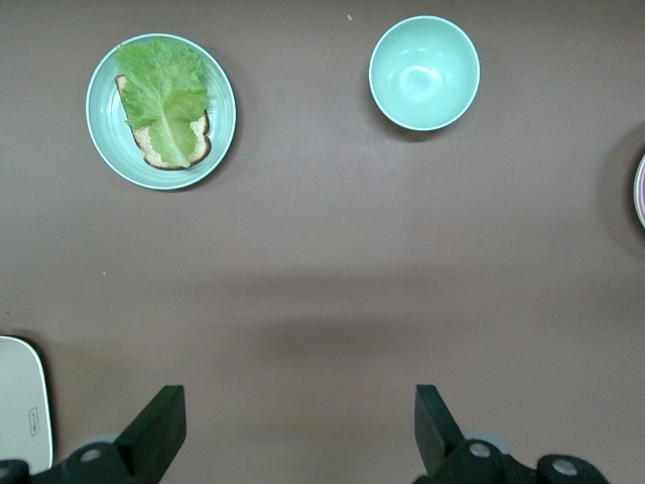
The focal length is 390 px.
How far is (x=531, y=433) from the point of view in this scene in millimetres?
576

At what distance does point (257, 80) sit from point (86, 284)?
1.257ft

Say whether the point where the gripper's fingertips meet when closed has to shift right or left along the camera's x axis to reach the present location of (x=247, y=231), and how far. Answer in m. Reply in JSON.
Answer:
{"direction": "left", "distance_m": 0.100}

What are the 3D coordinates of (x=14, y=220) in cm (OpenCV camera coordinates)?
(-44.7, -3.7, 55.6)

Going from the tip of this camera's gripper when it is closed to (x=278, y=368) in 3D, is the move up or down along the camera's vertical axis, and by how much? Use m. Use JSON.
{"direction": "down", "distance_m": 0.117}

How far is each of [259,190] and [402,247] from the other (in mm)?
215

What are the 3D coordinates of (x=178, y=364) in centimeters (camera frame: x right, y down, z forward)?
(-21.8, 17.5, 57.7)

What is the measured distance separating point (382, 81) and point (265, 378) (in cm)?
44.5

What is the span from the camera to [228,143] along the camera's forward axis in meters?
0.519

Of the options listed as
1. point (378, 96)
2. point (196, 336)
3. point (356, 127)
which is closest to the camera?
point (378, 96)

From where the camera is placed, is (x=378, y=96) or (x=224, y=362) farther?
(x=224, y=362)

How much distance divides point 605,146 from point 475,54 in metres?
0.229

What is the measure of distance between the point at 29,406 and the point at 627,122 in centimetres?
94.2

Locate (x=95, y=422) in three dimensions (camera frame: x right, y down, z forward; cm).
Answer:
(-35.2, 27.0, 59.1)

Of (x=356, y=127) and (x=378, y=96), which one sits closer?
(x=378, y=96)

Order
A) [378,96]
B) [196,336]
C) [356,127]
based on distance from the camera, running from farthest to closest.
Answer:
[196,336]
[356,127]
[378,96]

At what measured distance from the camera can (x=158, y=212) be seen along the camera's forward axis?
551 millimetres

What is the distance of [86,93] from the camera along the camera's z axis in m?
0.534

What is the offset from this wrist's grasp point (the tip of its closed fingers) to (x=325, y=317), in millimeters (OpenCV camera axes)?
(9, 39, 398)

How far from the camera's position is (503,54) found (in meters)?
0.516

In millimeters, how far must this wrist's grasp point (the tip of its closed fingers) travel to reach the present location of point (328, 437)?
476

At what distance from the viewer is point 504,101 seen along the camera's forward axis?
1.717 feet

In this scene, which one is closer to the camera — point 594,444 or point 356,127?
point 356,127

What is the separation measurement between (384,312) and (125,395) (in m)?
0.409

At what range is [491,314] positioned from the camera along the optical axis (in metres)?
0.557

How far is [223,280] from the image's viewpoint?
22.05 inches

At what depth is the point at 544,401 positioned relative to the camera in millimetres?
571
